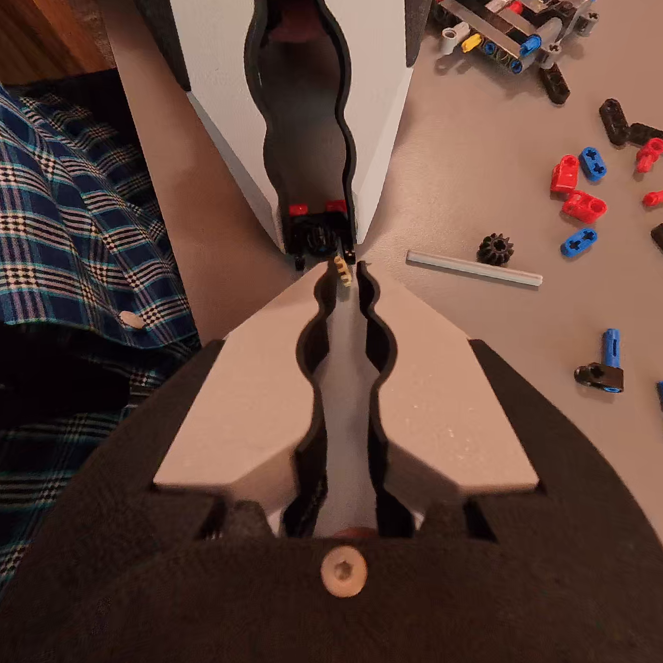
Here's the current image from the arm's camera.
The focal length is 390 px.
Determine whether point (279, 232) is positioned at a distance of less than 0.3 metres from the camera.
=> Yep
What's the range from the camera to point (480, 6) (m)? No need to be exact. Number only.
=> 0.18
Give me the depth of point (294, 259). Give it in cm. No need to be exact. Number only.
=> 16
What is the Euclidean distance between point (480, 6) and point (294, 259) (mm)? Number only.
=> 158
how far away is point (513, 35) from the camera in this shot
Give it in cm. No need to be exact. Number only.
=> 18
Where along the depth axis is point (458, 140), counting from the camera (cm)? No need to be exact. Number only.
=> 17
